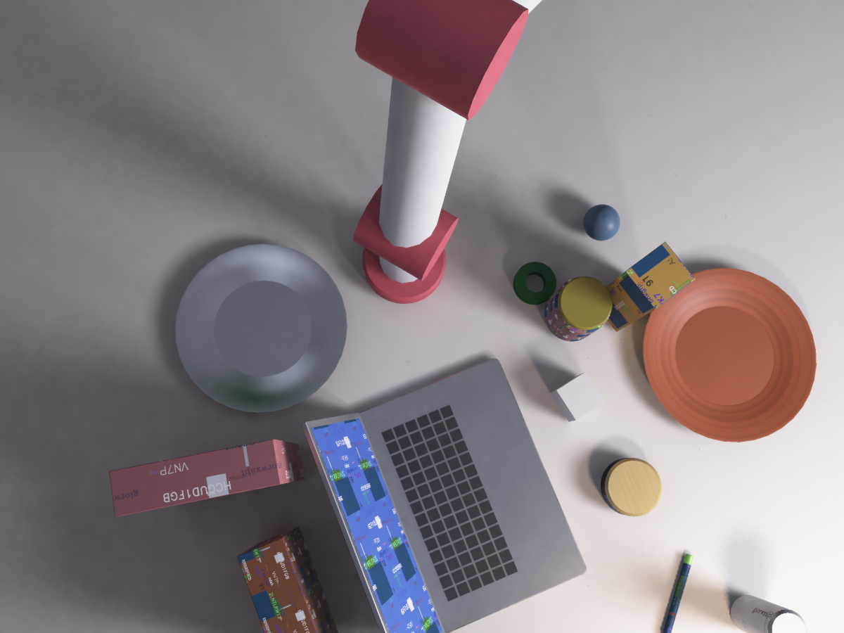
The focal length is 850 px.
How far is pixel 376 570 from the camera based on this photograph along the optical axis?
1085 mm

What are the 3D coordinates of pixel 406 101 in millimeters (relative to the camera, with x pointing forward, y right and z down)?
(744, -13, -188)

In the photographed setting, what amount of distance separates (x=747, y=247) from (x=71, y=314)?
106.3 cm

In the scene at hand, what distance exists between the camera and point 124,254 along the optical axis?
1.32m

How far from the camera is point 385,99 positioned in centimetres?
137.6

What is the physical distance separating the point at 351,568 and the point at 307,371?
0.30 metres

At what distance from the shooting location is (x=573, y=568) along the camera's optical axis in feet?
4.10

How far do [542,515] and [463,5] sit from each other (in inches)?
32.55

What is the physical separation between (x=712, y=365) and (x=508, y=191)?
0.42 m

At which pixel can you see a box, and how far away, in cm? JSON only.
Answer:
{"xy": [646, 286], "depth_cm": 113.3}

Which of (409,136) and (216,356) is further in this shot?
(216,356)

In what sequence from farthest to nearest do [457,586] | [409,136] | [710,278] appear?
[710,278]
[457,586]
[409,136]

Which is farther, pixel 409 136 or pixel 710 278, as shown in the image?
pixel 710 278

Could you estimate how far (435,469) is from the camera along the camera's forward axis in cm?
126.7

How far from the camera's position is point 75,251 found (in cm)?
131.7

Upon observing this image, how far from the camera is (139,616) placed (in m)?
1.23

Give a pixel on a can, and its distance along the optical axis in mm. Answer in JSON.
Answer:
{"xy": [631, 487], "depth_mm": 1250}

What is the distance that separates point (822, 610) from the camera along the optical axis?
1.26 meters

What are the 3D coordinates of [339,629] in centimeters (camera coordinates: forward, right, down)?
(123.5, -12.0, 45.6)
